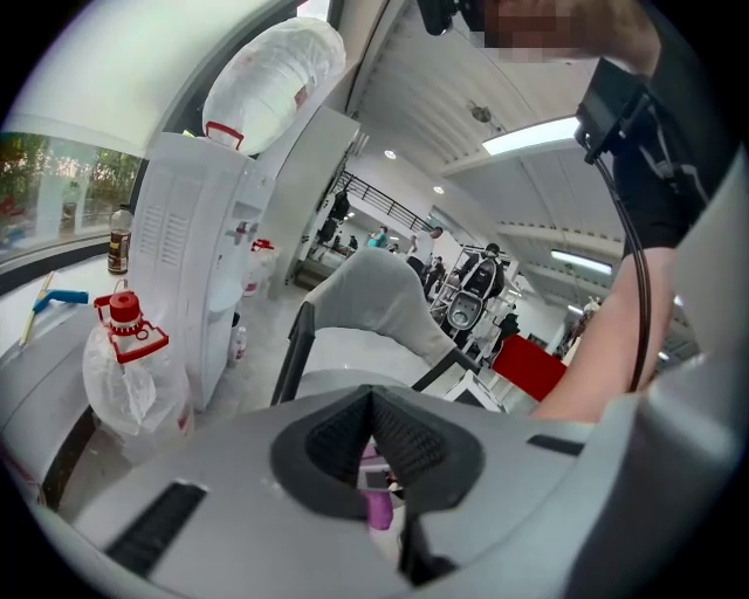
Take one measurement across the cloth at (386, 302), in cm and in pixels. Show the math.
True span ≈ 26.5 cm
Opposite edges: (377, 332), (400, 260)
Span in the image = √((400 − 377)² + (332 − 260)²) = 76 px
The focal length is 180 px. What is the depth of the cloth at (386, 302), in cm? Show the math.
Depth = focal length × true span ÷ span in the image = 180 × 26.5 ÷ 76 = 62.8 cm
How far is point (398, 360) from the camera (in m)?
1.701
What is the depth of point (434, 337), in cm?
59.0
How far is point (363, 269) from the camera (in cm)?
52.4
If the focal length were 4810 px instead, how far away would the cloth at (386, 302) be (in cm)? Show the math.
Depth = focal length × true span ÷ span in the image = 4810 × 26.5 ÷ 76 = 1677.2 cm
